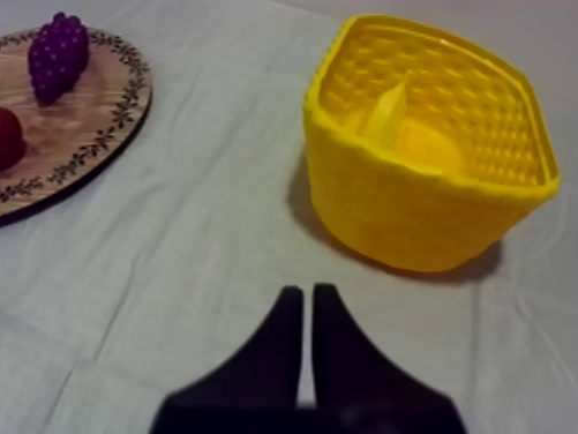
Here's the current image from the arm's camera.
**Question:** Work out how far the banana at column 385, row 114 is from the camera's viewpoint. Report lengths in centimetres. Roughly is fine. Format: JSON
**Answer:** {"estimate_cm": 40}

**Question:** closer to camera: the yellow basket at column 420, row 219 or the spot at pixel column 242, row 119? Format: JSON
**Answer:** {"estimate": "yellow basket at column 420, row 219"}

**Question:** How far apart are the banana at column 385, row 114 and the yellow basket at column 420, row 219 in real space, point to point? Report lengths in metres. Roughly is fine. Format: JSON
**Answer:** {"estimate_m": 0.16}

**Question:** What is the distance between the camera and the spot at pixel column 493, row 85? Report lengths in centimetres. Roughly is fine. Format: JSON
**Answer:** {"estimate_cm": 38}

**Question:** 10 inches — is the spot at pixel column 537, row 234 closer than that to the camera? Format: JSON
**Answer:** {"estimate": false}

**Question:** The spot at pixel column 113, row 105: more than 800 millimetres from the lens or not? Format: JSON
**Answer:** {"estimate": false}

